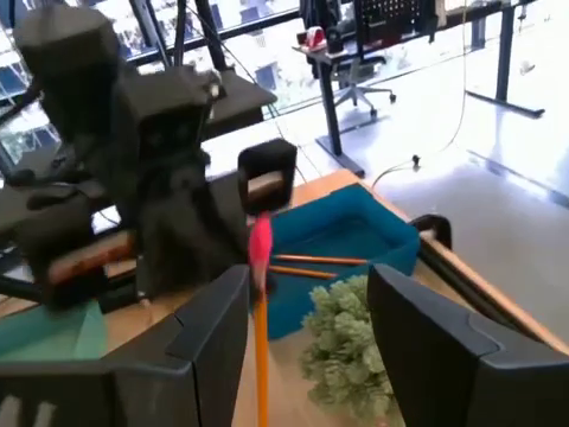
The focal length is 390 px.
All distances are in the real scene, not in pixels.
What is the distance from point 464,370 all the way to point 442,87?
3.852 meters

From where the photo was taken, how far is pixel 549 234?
1.752 metres

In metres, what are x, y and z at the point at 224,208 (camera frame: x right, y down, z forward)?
(-0.038, -0.003, 0.244)

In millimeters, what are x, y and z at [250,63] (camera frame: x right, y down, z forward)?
(-302, -1334, 3421)

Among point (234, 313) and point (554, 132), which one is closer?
point (234, 313)

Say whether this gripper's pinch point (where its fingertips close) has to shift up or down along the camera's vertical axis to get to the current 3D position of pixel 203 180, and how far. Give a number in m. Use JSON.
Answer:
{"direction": "up", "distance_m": 0.040}

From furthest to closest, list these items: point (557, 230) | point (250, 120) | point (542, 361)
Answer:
point (557, 230)
point (250, 120)
point (542, 361)

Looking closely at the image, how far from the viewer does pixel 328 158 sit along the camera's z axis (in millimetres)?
2823

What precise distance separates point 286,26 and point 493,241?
8.434 feet

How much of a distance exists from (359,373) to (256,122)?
2.535 ft

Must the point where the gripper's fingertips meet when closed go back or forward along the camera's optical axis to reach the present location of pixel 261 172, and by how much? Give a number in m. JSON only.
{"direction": "forward", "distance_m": 0.163}

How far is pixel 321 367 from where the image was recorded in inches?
13.67

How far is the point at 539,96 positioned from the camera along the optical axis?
9.512ft

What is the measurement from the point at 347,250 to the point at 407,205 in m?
1.636

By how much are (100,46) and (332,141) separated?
2646mm

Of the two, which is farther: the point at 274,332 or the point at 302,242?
the point at 302,242

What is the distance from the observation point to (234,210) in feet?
0.808

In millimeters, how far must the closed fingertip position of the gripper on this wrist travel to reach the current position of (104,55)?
220

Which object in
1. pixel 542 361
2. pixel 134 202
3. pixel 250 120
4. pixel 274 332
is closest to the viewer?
pixel 542 361

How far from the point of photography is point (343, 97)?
3.479m

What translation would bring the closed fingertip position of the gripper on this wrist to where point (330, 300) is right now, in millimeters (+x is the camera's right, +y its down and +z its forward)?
(37, 67, 273)

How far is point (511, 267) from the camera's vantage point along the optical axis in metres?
1.639

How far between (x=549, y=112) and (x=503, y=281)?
5.810ft

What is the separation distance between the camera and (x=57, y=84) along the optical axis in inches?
9.51

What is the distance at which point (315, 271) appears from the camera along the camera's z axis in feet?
1.987

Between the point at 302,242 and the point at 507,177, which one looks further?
the point at 507,177

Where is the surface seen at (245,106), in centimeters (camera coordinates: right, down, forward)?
(-9.8, -27.3, 98.0)
